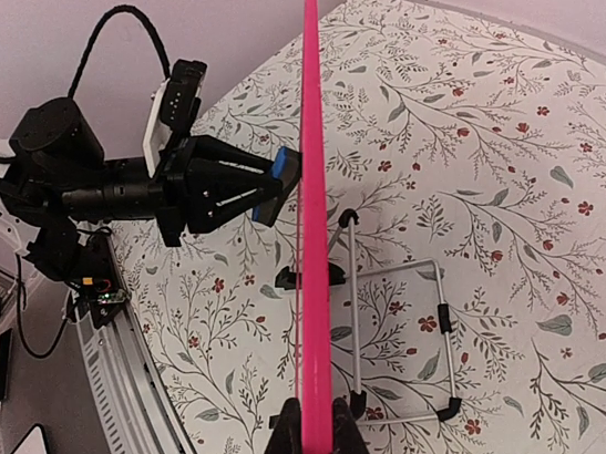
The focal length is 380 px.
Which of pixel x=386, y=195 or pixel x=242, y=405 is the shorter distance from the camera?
Pixel x=242, y=405
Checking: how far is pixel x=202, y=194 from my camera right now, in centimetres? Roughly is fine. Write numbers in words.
Thirty centimetres
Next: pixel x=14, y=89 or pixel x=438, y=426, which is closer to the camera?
Pixel x=438, y=426
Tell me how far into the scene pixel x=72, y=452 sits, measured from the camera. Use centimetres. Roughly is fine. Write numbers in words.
Forty-two centimetres
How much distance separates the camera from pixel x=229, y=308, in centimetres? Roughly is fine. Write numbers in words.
Forty-three centimetres
